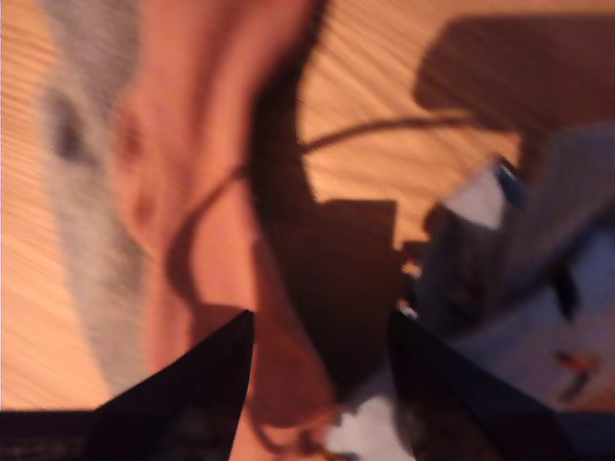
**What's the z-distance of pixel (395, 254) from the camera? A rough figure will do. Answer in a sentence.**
The camera sees pixel (395, 254) at a depth of 17 cm.

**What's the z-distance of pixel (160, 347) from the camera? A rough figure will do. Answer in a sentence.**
The camera sees pixel (160, 347) at a depth of 15 cm.

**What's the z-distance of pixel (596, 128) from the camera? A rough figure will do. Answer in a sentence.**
The camera sees pixel (596, 128) at a depth of 10 cm.

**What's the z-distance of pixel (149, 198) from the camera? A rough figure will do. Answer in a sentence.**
The camera sees pixel (149, 198) at a depth of 15 cm.

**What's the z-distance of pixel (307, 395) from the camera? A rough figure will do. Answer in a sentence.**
The camera sees pixel (307, 395) at a depth of 14 cm.

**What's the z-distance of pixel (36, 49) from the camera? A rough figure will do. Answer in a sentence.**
The camera sees pixel (36, 49) at a depth of 17 cm.

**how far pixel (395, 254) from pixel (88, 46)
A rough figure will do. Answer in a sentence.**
Going straight from pixel (395, 254) to pixel (88, 46) covers 13 cm.

